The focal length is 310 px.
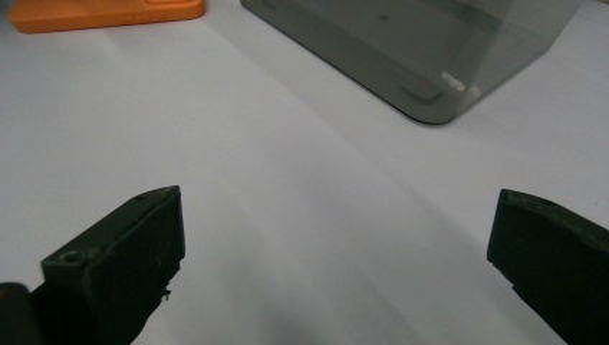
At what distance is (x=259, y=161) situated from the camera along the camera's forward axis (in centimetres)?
17.4

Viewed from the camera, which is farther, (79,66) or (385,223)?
(79,66)

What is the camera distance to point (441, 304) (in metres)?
0.128

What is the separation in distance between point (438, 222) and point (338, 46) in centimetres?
15.7

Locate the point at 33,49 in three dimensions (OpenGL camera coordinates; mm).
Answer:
(-212, 96, -243)

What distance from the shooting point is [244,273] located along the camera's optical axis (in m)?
0.136

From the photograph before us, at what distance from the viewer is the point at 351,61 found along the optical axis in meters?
0.229

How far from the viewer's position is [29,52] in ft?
0.792

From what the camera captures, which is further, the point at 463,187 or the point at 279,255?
the point at 463,187

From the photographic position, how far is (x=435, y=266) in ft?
0.454

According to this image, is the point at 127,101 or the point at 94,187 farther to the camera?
the point at 127,101

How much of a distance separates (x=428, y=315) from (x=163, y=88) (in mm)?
206

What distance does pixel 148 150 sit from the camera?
0.587 ft

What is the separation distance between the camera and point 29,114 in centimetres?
19.8

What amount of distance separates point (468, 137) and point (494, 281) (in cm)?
8.7

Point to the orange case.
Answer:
[108, 12]

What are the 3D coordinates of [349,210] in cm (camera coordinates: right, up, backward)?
(2.3, -1.9, -15.5)

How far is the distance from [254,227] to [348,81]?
0.410 feet
